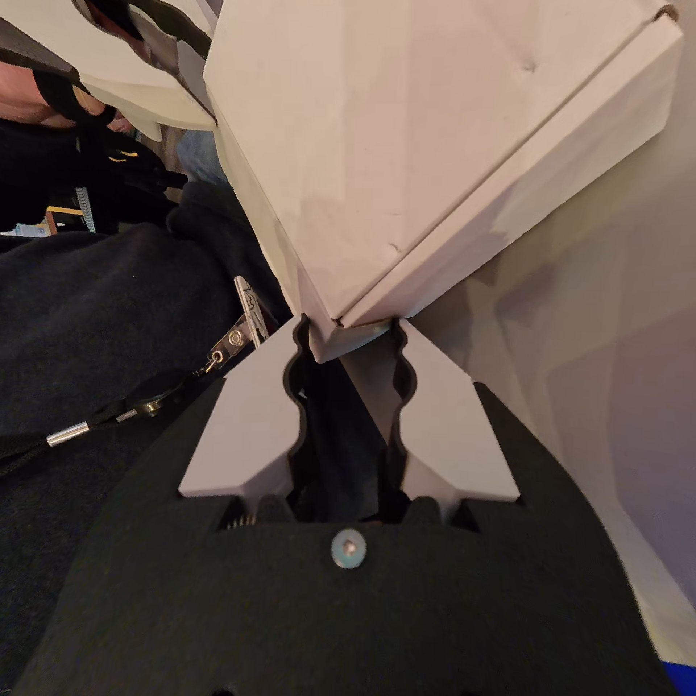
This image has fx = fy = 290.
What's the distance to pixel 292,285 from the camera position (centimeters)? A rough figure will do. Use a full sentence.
The estimated depth of pixel 292,285 from the camera is 14 cm.
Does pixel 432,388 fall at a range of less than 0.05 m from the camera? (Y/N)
N.
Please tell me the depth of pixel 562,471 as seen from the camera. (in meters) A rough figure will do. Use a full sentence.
The depth of pixel 562,471 is 0.07 m.
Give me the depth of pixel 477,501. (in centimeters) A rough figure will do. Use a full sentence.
The camera sees pixel 477,501 at a depth of 6 cm.
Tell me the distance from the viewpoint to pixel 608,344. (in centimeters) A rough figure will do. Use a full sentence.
The estimated depth of pixel 608,344 from the camera is 10 cm.
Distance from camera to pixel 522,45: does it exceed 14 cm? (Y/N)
N.
